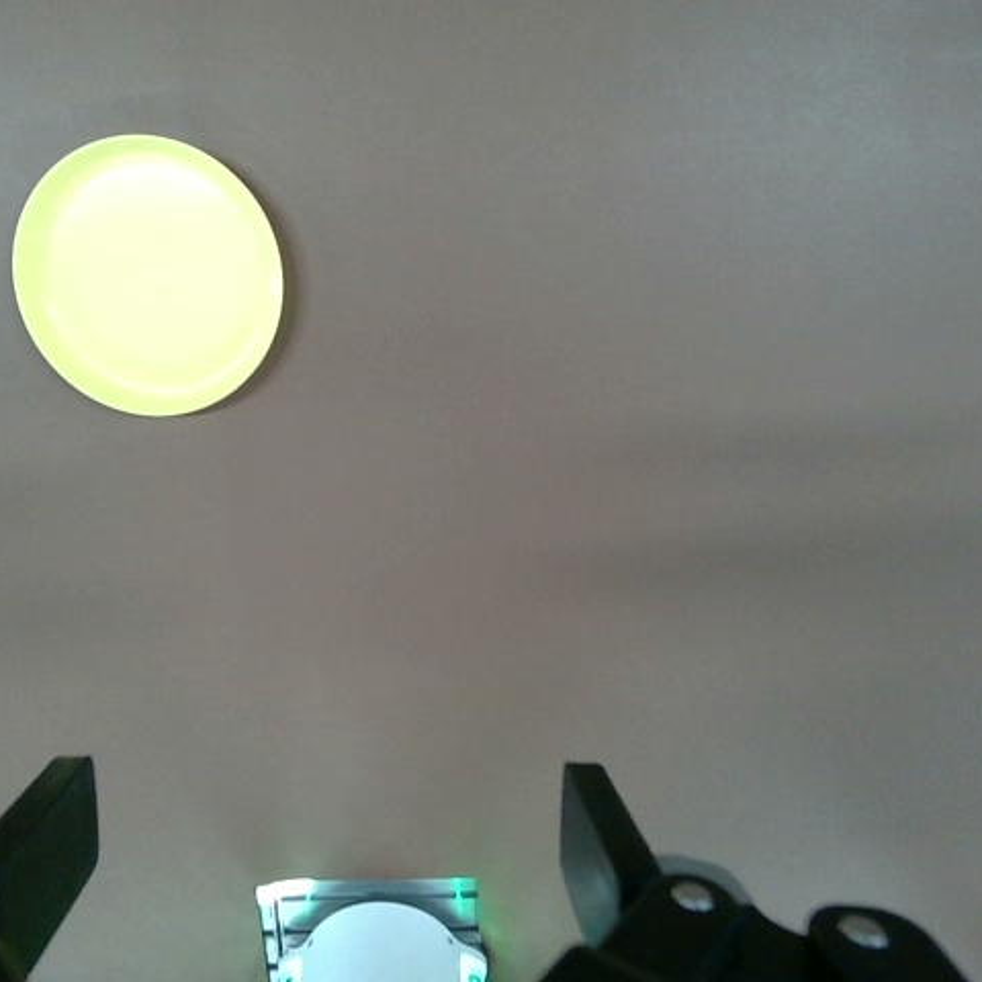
In reality, the round bright yellow plastic plate at pixel column 146, row 254 is 0.183 metres wide.
Along the camera's viewing axis, the round bright yellow plastic plate at pixel column 146, row 254 is 0.541 metres out.
